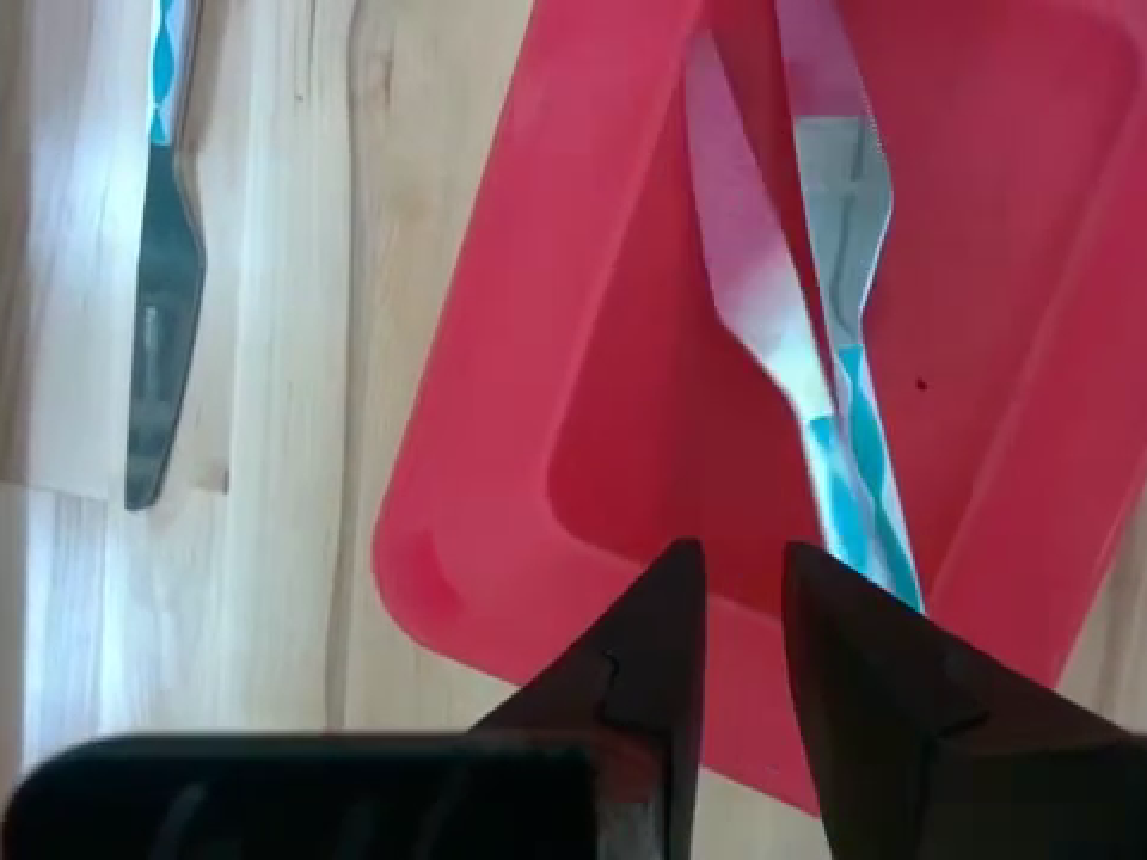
If the silver blade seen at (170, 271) gets towed away from the middle of the image, which side goes last, right or left?
Answer: right
Were the photo reflected across its vertical midline, where would the striped handle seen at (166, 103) end up, left or right?
Answer: right
Which way, left or right, is the correct direction to pan the camera to centre the silver blade?
Answer: left
